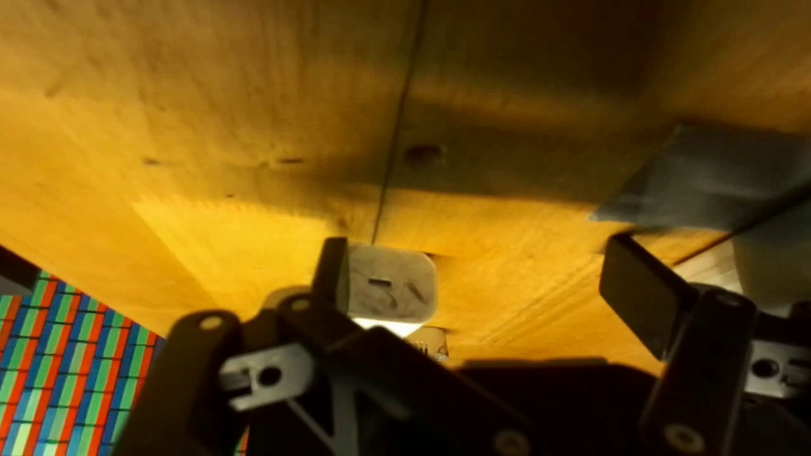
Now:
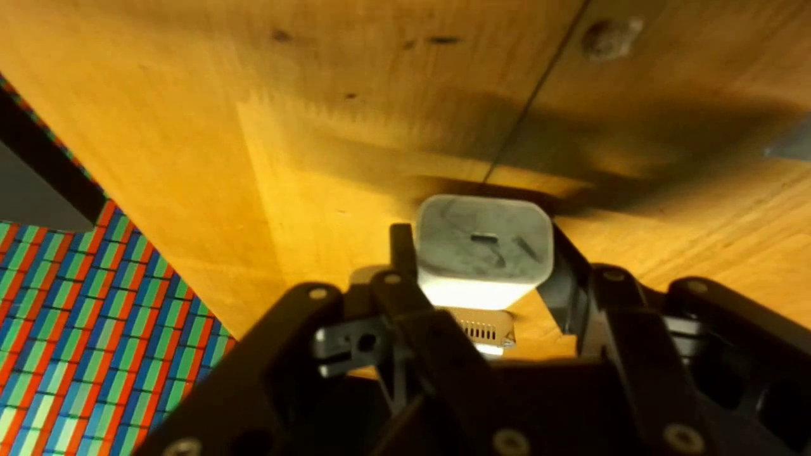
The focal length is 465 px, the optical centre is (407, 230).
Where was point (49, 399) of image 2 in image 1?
[27, 427]
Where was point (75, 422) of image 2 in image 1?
[55, 446]
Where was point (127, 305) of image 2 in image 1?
[95, 333]
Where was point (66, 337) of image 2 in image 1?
[37, 364]
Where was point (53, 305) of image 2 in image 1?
[20, 335]
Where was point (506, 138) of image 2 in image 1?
[375, 217]
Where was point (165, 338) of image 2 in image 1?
[138, 356]
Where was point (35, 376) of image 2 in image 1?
[9, 406]
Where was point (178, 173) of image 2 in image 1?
[98, 249]
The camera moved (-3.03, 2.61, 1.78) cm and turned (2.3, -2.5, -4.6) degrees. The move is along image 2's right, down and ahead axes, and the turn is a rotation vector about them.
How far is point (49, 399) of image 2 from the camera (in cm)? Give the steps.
Same point in image 1: (27, 427)
Lens distortion: small
Without the rotation = (27, 427) rotated by (-2.3, 2.5, 4.6) degrees = (39, 412)
Parallax in y = 412 - 399 = 13 px
Pixels from centre = 412 - 230 = 182 px
Depth = (focal length · move down - pixels from centre · move ahead) / parallax = (465 · 2.61 - 182 · 1.78) / 13 = (1213.65 - 323.96) / 13 = 889.69 / 13 = 68.4 cm
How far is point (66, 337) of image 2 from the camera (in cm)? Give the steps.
Same point in image 1: (37, 364)
Lens distortion: small
Without the rotation = (37, 364) rotated by (-2.3, 2.5, 4.6) degrees = (55, 351)
Parallax in y = 351 - 337 = 14 px
Pixels from centre = 351 - 230 = 121 px
Depth = (focal length · move down - pixels from centre · move ahead) / parallax = (465 · 2.61 - 121 · 1.78) / 14 = (1213.65 - 215.38) / 14 = 998.27 / 14 = 71.3 cm
